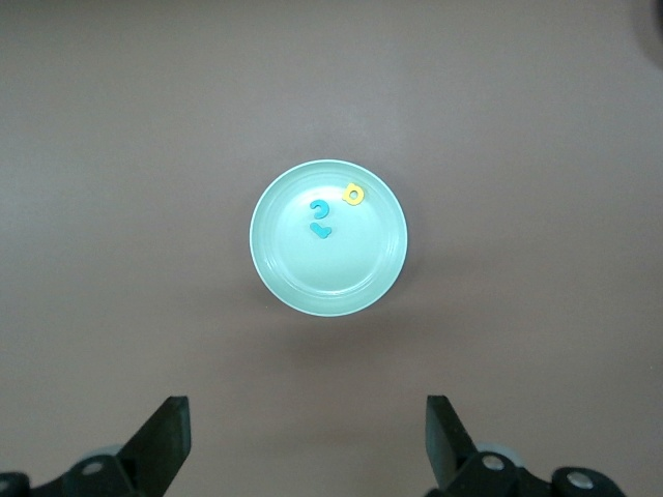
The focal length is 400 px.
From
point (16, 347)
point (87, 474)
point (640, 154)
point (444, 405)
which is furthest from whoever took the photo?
point (16, 347)

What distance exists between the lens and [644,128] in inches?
19.72

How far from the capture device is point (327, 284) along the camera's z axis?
524mm

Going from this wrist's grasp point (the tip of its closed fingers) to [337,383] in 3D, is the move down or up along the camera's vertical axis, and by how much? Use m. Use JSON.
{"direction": "down", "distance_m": 0.117}

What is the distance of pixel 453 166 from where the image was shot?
1.676 feet

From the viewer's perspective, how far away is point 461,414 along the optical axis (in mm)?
554

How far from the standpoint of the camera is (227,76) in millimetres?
501

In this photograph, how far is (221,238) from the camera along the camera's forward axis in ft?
1.734

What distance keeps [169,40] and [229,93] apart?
0.098 meters

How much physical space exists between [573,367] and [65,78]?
0.766m

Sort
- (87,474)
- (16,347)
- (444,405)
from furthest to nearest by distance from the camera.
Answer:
1. (16,347)
2. (444,405)
3. (87,474)

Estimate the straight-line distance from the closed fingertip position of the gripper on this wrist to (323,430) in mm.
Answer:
438

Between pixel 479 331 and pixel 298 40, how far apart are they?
44.1 centimetres

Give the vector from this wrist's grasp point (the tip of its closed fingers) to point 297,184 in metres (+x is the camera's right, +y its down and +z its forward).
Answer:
(-0.036, -0.148, 0.340)

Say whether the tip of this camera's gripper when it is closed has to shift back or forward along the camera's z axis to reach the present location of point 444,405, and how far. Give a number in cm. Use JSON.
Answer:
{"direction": "back", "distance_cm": 2.6}

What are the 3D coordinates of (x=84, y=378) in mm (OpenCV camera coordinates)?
(-350, 176, 557)

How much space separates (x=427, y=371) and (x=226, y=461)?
1.029 feet

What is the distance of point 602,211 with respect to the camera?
0.516 m

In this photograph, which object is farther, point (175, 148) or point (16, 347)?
point (16, 347)

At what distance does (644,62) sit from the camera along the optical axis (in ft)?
1.609

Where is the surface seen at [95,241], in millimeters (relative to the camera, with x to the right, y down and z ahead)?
(-318, -15, 531)

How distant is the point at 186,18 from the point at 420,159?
0.339 m

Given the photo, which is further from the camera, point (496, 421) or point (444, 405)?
point (496, 421)

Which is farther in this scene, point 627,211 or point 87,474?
point 627,211

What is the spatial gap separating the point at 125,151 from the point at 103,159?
32mm

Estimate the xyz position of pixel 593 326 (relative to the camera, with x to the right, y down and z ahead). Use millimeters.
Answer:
(347, 99, 535)

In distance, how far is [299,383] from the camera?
552 mm
